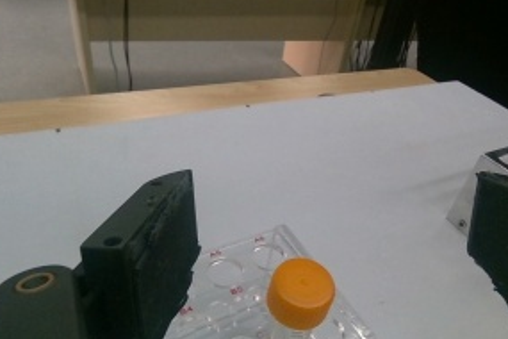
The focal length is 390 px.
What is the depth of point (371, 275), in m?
0.29
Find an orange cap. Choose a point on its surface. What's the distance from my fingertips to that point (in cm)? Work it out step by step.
Where the fingertips would meet: at (328, 196), depth ≈ 11.2 cm
Orange cap: at (303, 288), depth ≈ 12.1 cm
Forward = object depth - fingertip depth = 12.1 - 11.2 = 0.9 cm
Right of the fingertips ≈ -0.7 cm
Down from the fingertips ≈ 2.9 cm
Total distance = sqrt(forward^2 + right^2 + down^2) = sqrt(0.9^2 + (-0.7)^2 + 2.9^2) = 3.1 cm
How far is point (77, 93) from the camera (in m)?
1.75
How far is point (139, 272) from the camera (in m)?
0.07
